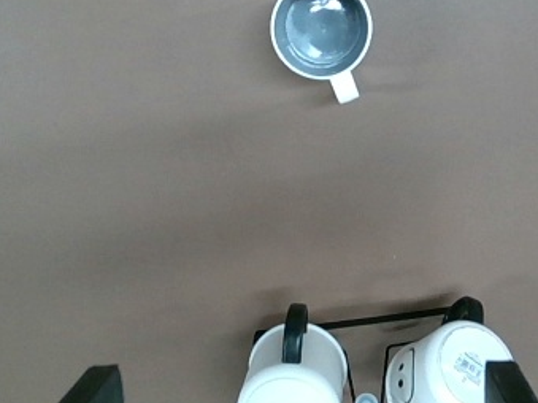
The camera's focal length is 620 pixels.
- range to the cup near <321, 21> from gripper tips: 44 centimetres
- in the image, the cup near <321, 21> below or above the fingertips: above
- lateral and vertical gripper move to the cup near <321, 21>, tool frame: left: 1 centimetre and up: 13 centimetres
